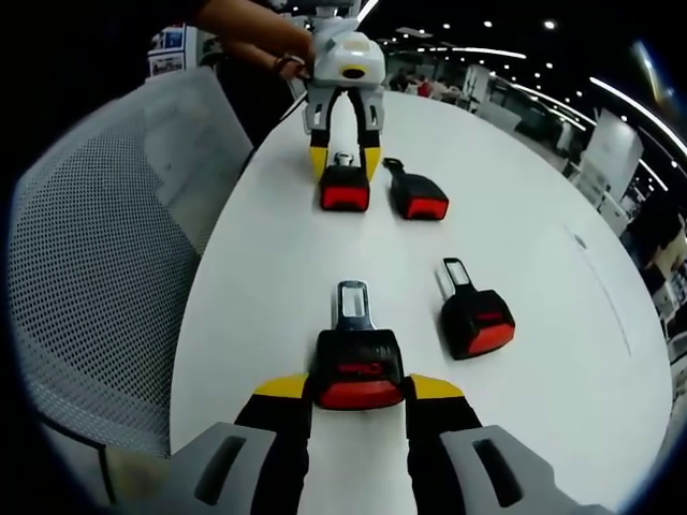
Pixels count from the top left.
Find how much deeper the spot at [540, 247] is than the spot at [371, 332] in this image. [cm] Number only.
12.0
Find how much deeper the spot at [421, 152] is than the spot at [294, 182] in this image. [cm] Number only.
11.4
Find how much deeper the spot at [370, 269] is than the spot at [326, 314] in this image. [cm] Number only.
3.1
